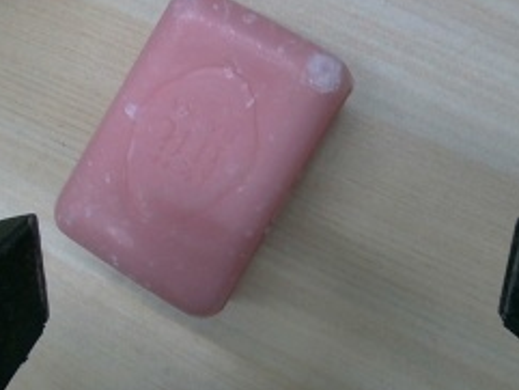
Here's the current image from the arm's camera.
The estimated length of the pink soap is eight centimetres.
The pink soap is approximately five centimetres in width.
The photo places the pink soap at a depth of twelve centimetres.
